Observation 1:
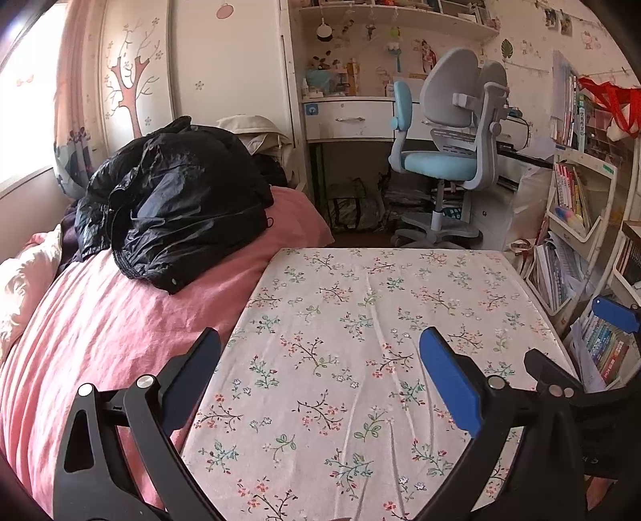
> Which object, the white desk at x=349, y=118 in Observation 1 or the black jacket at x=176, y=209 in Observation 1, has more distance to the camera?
the white desk
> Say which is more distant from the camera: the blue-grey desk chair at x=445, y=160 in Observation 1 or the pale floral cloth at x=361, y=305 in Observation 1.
the blue-grey desk chair
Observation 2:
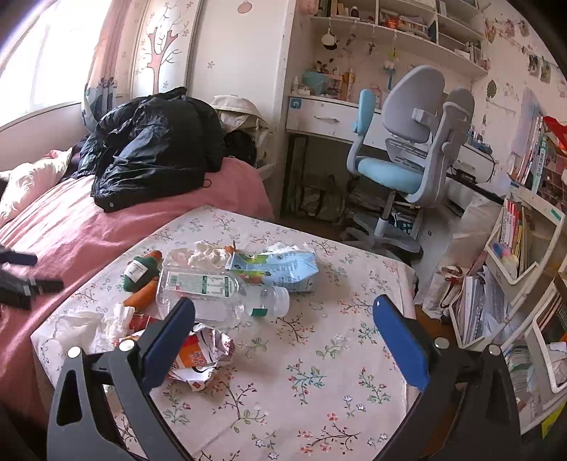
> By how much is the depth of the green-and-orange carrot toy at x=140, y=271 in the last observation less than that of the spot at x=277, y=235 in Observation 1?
0.280 m
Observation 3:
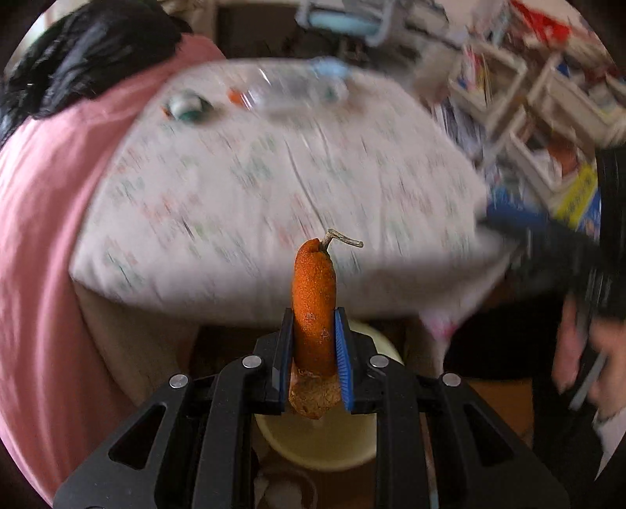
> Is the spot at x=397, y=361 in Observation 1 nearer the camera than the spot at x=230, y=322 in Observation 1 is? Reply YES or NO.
YES
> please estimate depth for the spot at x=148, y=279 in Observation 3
around 0.154 m
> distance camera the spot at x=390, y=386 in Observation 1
around 0.242 m
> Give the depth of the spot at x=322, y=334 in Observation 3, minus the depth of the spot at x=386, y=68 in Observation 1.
-1.076 m
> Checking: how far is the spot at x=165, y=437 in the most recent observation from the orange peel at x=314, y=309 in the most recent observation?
around 0.086 m
